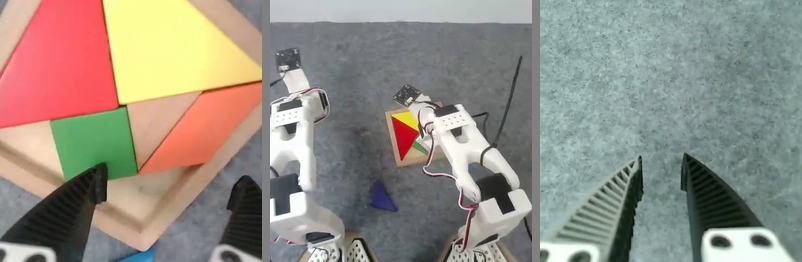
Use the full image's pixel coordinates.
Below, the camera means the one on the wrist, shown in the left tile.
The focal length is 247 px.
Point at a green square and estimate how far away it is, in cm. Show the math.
Position in the image: (93, 142)
Endpoints: (58, 155), (132, 140)
Apparent size = √((132 - 58)² + (155 - 140)²) = 76 px
Actual size ≈ 3.8 cm
Distance from the camera = focal length · actual size / apparent size = 247 · 3.8 / 76 = 12.3 cm
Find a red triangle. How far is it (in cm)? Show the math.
Position in the image: (57, 76)
Endpoints: (28, 26), (44, 120)
Apparent size = √((44 - 28)² + (120 - 26)²) = 95 px
Actual size ≈ 4.2 cm
Distance from the camera = focal length · actual size / apparent size = 247 · 4.2 / 95 = 10.9 cm
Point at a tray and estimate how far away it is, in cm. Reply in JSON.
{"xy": [215, 160], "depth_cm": 12.8}
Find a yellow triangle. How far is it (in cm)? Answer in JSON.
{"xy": [172, 49], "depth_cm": 10.9}
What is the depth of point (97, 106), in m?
0.117
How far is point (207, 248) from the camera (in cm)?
16.0
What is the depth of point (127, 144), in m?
0.125
